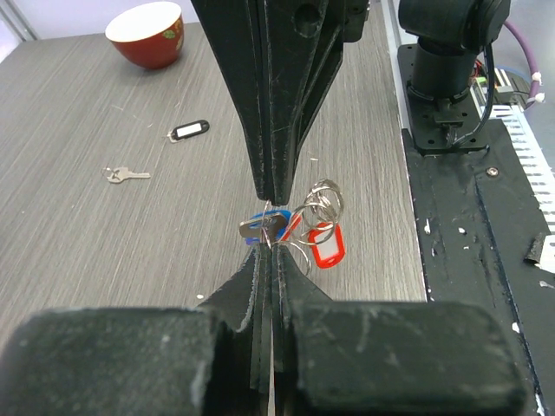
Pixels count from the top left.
What's the z-distance of point (226,250) from the camera?
32.0 centimetres
How much further away from here is point (188,82) than point (494,217)?
20.4 centimetres
From this vantage point, how far off is point (357,375)?
3.0 centimetres
which one closer to camera, point (221,92) or point (181,171)?
point (181,171)
What's the distance to point (447,212) from the camera position?
30.8 centimetres
how far is point (226,250) from point (188,82) in real life
29.8 centimetres
